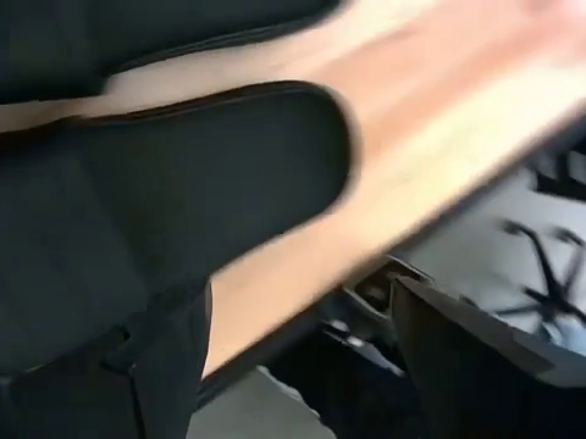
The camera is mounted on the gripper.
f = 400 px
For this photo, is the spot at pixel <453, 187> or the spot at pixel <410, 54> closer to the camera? The spot at pixel <410, 54>.
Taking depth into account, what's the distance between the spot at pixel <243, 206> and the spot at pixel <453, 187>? 7.4in.
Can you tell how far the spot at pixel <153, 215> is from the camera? 7.5in.
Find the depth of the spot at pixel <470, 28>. 11.3in.
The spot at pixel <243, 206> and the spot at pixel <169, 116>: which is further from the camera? The spot at pixel <243, 206>.
